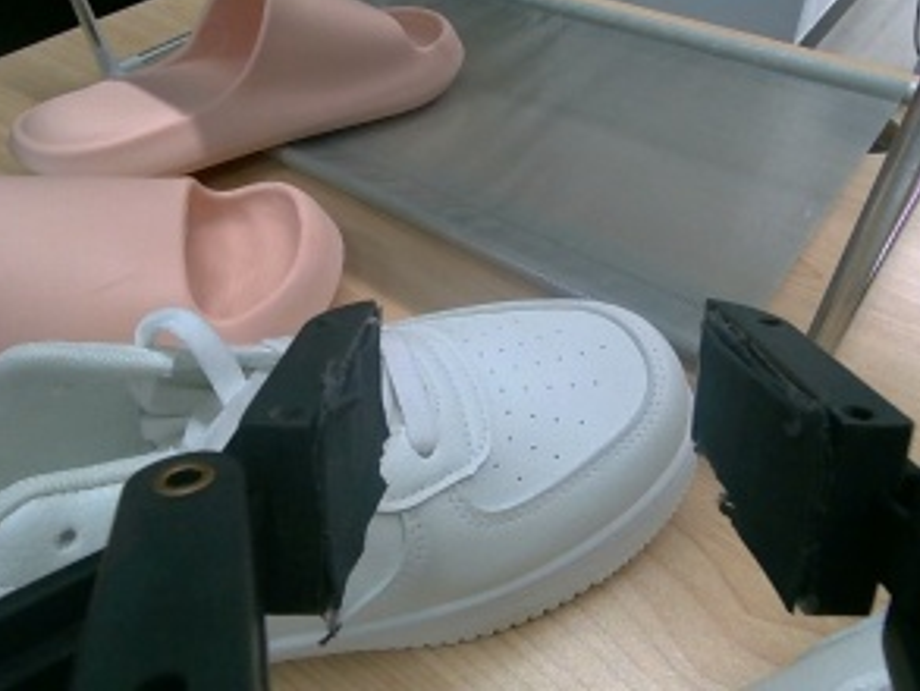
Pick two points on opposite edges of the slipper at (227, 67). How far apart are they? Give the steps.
Actual size ≈ 24.3 cm
Endpoints: (15, 127), (432, 10)
Apparent size = √((432 − 15)² + (127 − 10)²) = 433 px
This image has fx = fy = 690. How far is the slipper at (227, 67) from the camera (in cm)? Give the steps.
Distance = focal length × actual size ÷ apparent size = 690 × 24.3 ÷ 433 = 38.7 cm
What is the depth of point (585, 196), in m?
0.353
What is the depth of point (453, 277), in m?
0.319
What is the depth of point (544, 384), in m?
0.199
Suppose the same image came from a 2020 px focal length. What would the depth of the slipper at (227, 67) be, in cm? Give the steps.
Distance = focal length × actual size ÷ apparent size = 2020 × 24.3 ÷ 433 = 113.4 cm
